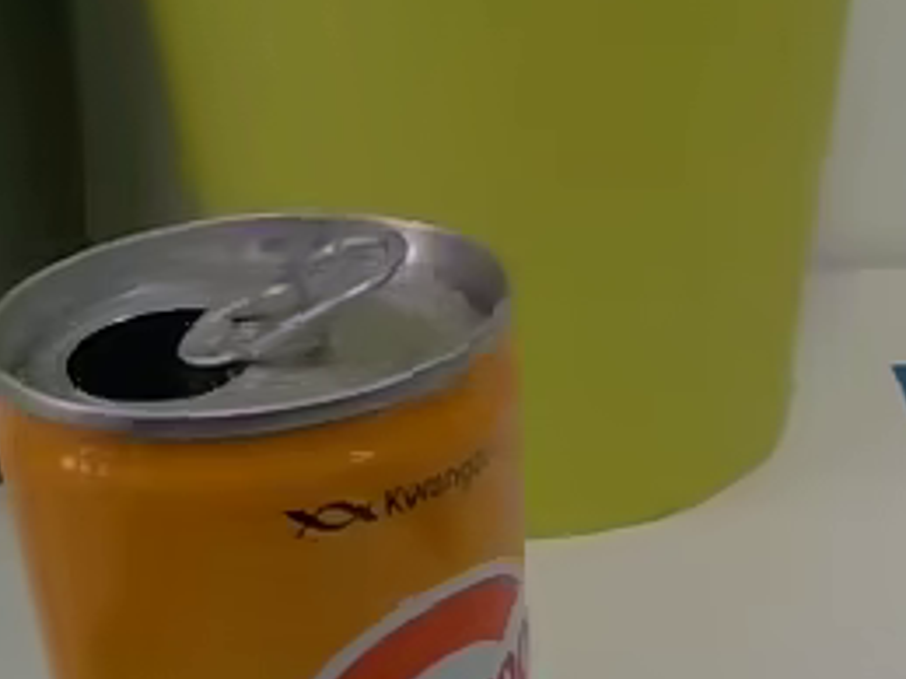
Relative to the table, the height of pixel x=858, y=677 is 0.0 cm.
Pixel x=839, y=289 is 0.0 cm above the table.
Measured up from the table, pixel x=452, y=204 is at 8.9 cm.
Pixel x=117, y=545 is 11.9 cm above the table.
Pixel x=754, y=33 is 12.0 cm above the table.
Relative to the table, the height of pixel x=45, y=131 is 9.0 cm.
